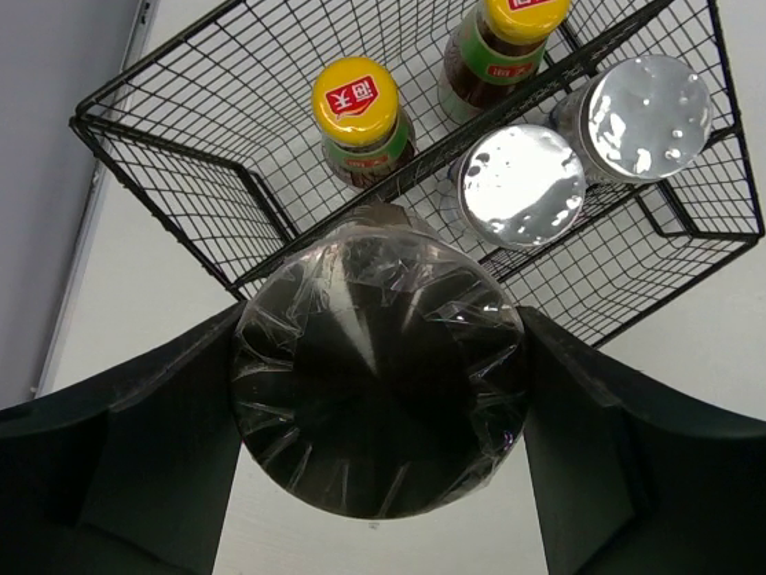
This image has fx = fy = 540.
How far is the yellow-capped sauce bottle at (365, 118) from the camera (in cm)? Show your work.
Real size: about 3.2 cm
Edge pixels: (321, 136), (400, 105)
Size in the image = sqrt((400 - 321)^2 + (136 - 105)^2) = 85 px
Distance from the camera = focal length * real size / size in the image = 540 * 3.2 / 85 = 20.3 cm
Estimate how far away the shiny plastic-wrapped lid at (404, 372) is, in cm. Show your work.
Real size: about 6.4 cm
Edge pixels: (231, 372), (526, 372)
Size in the image = 526 - 231 = 295 px
Distance from the camera = focal length * real size / size in the image = 540 * 6.4 / 295 = 11.7 cm
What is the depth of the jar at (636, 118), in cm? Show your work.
Real size: about 5.6 cm
Edge pixels: (605, 72), (673, 174)
Size in the image = sqrt((673 - 605)^2 + (174 - 72)^2) = 123 px
Distance from the camera = focal length * real size / size in the image = 540 * 5.6 / 123 = 24.6 cm
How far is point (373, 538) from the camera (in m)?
0.443
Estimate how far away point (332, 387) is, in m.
0.112
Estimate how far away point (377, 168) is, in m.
0.261
